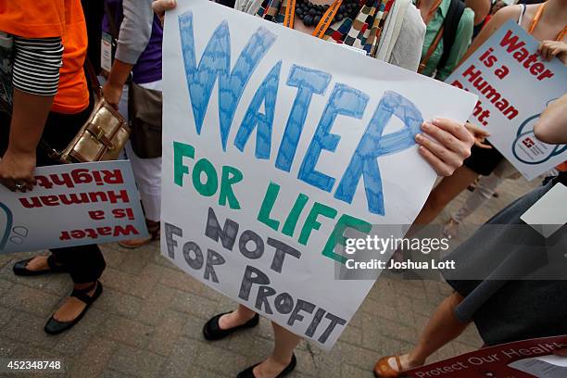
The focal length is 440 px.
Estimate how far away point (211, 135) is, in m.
0.891
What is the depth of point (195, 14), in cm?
87.8
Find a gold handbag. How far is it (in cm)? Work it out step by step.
Pixel: (96, 132)
Edges: (87, 161), (94, 69)
Apparent span = √((94 - 87)² + (161 - 69)²) = 92 px
Real span ≈ 24.0 cm
Depth = focal length × real span / apparent span = 440 × 24.0 / 92 = 114.8 cm
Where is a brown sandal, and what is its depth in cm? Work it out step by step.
Pixel: (144, 242)
Edges: (124, 247), (159, 226)
Apparent span = √((159 - 124)² + (247 - 226)²) = 41 px
Real span ≈ 16.0 cm
Depth = focal length × real span / apparent span = 440 × 16.0 / 41 = 171.7 cm
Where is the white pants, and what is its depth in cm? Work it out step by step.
Pixel: (144, 166)
Edges: (126, 86), (154, 220)
Apparent span = √((154 - 126)² + (220 - 86)²) = 137 px
Real span ≈ 48.7 cm
Depth = focal length × real span / apparent span = 440 × 48.7 / 137 = 156.4 cm
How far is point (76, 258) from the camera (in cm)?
129.3
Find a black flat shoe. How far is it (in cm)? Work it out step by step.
Pixel: (82, 297)
Edges: (49, 333), (101, 283)
Apparent span = √((101 - 49)² + (333 - 283)²) = 72 px
Real span ≈ 22.1 cm
Depth = focal length × real span / apparent span = 440 × 22.1 / 72 = 135.1 cm
